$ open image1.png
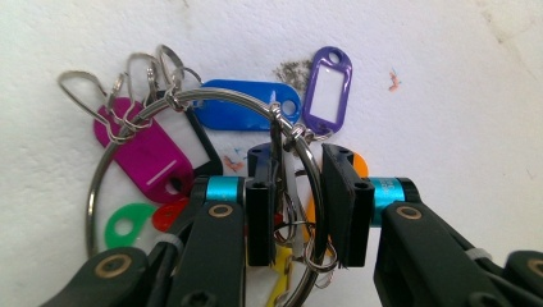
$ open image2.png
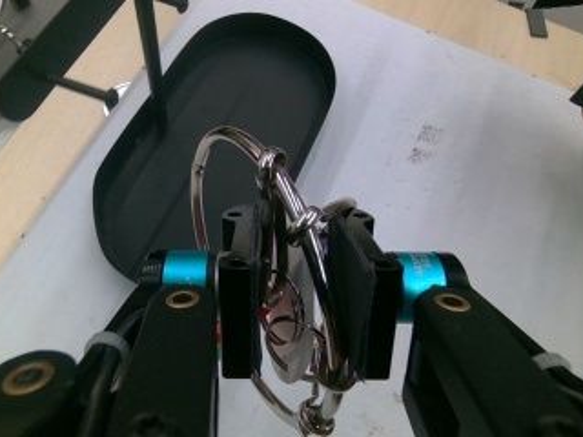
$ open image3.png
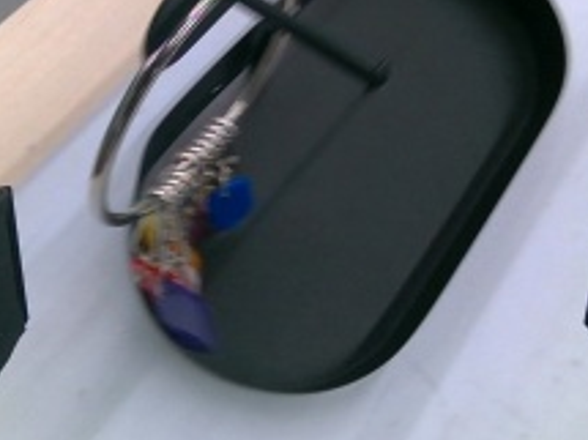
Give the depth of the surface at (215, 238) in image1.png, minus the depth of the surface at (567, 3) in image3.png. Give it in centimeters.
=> -33.2 cm.
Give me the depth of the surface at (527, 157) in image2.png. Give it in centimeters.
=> 42.4 cm.
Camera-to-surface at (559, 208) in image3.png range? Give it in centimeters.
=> 34.8 cm.
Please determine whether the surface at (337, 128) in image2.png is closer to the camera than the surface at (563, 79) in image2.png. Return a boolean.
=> True
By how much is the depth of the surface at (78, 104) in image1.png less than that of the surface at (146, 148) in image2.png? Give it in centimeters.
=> 25.0 cm.
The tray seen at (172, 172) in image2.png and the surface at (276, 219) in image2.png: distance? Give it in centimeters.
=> 26.9 cm.
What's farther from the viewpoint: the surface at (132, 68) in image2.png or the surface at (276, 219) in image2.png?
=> The surface at (132, 68) in image2.png.
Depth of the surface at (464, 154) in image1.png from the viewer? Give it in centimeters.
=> 15.4 cm.
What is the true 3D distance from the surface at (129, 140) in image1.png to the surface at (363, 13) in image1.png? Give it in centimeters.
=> 13.6 cm.
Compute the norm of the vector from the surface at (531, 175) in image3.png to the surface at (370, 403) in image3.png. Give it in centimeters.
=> 16.1 cm.
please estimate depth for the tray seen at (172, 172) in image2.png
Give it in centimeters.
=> 35.5 cm.
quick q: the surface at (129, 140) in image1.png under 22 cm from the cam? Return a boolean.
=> True
